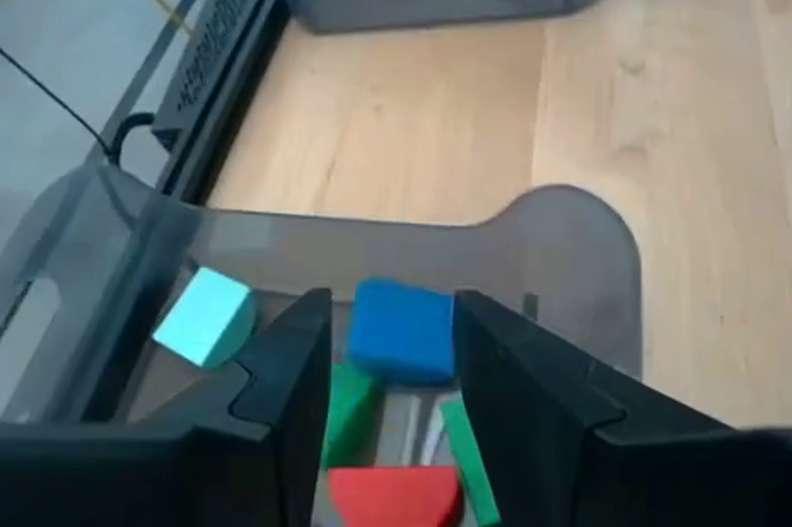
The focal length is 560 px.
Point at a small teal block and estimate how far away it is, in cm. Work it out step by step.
Location: (207, 328)
Edge pixels: (185, 357), (238, 282)
Apparent size = sqrt((238 - 185)^2 + (357 - 282)^2) = 92 px
Real size ≈ 3.6 cm
Depth = focal length * real size / apparent size = 560 * 3.6 / 92 = 21.9 cm
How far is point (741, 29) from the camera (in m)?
0.257
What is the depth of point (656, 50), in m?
0.264
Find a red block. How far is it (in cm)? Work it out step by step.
Location: (384, 495)
Edge pixels: (331, 496), (461, 496)
Apparent size = 461 - 331 = 130 px
Real size ≈ 3.8 cm
Depth = focal length * real size / apparent size = 560 * 3.8 / 130 = 16.4 cm
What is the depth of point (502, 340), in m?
0.082
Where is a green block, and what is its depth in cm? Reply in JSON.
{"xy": [354, 389], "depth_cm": 19.4}
